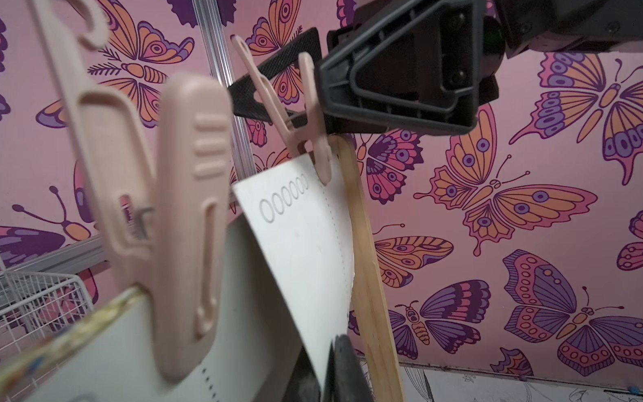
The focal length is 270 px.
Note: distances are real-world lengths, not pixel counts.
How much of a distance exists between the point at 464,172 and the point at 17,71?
658 mm

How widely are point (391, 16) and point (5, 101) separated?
465 mm

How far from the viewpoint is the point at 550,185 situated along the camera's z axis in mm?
442

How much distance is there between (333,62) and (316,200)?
0.161ft

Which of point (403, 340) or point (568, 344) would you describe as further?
point (403, 340)

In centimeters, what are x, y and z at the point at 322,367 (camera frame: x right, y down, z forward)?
(0.0, 4.2, 7.6)

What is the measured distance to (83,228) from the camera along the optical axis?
389 mm

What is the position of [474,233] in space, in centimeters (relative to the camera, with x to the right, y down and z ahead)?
(28.7, 5.6, 50.7)

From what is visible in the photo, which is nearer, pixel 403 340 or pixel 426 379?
pixel 426 379

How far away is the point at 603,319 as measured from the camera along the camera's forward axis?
0.459 meters

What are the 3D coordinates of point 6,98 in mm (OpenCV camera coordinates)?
(-374, -115, 333)

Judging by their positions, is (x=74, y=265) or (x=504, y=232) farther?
(x=504, y=232)

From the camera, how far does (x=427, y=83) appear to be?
0.122 metres

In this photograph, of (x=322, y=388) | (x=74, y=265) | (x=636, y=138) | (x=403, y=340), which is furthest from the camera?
(x=403, y=340)

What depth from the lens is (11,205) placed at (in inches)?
12.88

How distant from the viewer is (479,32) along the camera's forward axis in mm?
113

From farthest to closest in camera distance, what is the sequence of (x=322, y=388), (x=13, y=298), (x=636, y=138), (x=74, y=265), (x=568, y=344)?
(x=568, y=344) → (x=636, y=138) → (x=74, y=265) → (x=13, y=298) → (x=322, y=388)

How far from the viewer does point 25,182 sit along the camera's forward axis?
1.114ft

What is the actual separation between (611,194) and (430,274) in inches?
12.26

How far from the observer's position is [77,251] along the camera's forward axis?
1.181ft

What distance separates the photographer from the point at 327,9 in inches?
20.46

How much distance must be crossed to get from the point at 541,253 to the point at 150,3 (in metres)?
0.831

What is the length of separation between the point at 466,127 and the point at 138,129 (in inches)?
5.02
